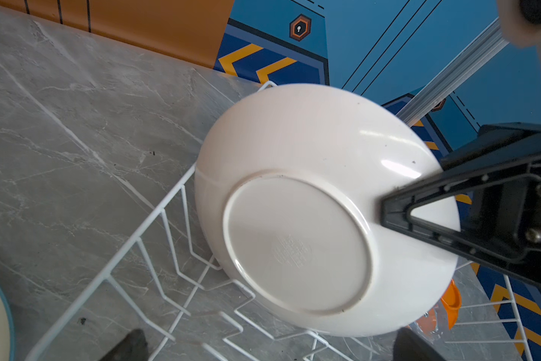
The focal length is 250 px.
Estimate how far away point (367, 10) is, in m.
0.494
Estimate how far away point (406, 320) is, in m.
0.171
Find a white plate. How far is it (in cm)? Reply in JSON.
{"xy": [305, 152], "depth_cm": 14.5}
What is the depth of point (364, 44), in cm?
55.4
